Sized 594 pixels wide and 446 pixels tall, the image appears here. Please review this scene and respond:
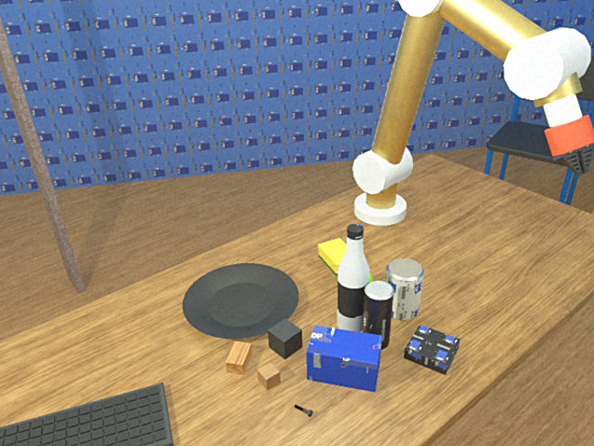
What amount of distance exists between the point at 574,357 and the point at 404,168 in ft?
4.036

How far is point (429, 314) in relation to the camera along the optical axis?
3.495 feet

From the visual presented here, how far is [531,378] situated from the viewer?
190.3 cm

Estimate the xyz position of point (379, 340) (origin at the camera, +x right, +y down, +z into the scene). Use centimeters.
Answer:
(14.8, 20.8, 90.9)

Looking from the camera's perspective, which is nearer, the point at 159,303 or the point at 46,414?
the point at 46,414

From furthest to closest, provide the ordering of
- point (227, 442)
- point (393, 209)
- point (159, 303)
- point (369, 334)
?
1. point (393, 209)
2. point (159, 303)
3. point (369, 334)
4. point (227, 442)

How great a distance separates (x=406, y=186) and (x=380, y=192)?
24.1 cm

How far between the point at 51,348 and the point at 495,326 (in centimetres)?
88.8

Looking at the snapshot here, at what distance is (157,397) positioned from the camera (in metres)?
0.883

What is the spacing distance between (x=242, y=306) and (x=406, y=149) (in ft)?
1.952

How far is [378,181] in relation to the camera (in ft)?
4.261

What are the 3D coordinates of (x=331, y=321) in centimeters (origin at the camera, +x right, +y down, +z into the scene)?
(7.1, 20.3, 105.7)

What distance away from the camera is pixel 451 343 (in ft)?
3.144

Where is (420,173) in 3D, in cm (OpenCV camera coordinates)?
(39.1, -15.9, 162.6)

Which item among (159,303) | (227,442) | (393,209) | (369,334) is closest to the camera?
(227,442)

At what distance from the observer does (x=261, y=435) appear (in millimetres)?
833

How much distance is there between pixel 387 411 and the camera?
86.5cm

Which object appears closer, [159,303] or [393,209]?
[159,303]

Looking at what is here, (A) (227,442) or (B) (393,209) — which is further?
(B) (393,209)

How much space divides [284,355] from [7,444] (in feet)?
1.553

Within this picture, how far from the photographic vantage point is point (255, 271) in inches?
46.65

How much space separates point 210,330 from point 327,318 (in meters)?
0.242

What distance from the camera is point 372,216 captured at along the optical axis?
135.4 cm
